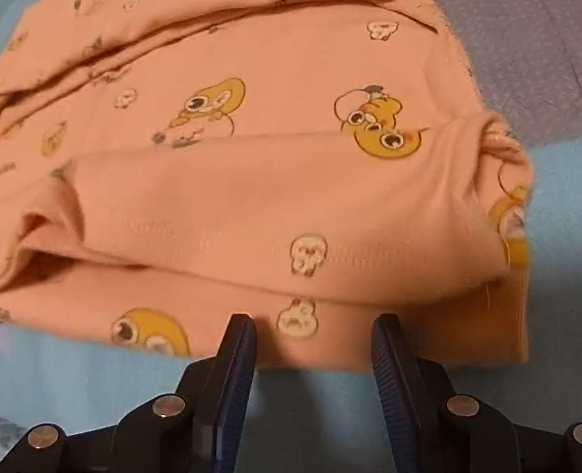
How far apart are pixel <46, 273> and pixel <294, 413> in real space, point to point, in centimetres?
Close to 13.4 centimetres.
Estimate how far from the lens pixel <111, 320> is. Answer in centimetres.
It's 15.9 centimetres away.
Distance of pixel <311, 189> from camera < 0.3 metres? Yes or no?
yes
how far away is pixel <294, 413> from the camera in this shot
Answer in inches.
4.9 inches.
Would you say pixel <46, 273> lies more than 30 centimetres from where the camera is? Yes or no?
no
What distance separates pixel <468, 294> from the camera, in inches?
Somewhere near 4.3 inches.
